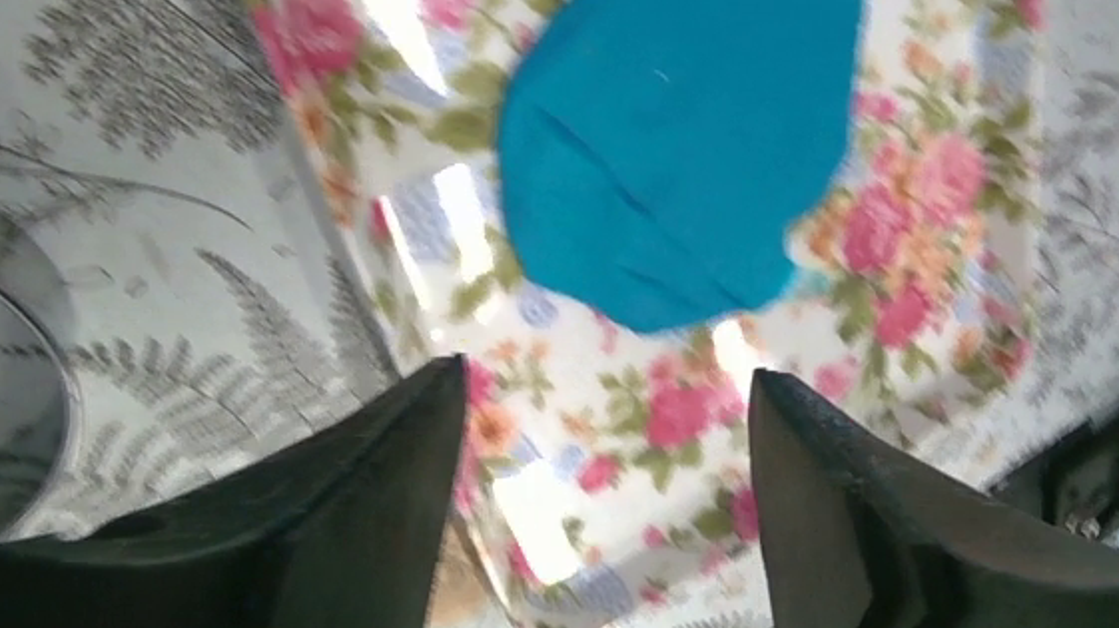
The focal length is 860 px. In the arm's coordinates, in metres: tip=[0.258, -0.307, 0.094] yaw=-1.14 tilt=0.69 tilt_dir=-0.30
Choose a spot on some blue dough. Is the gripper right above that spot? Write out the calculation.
Blue dough: at (675, 106)
Where the gripper would land: (457, 254)
Error right in the image ≈ 0.059 m
Error up in the image ≈ 0.033 m
Image right, in the arm's axes = (cos(yaw), sin(yaw)) = (cos(-1.14), sin(-1.14)) = (0.418, -0.909)
Image up, in the arm's axes = (-sin(yaw), cos(yaw)) = (0.909, 0.418)
Move = error right × image right + error up × image up = 0.059 × (0.418, -0.909) + 0.033 × (0.909, 0.418) = (0.055, -0.040) m
Target = tip + move = (0.258, -0.307) + (0.055, -0.040) = (0.313, -0.347) m
Length of the move = √(0.055² + (-0.040)²) = 0.068 m
Lined up (within 0.02 m)? 0.068 ≥ 0.02, so no
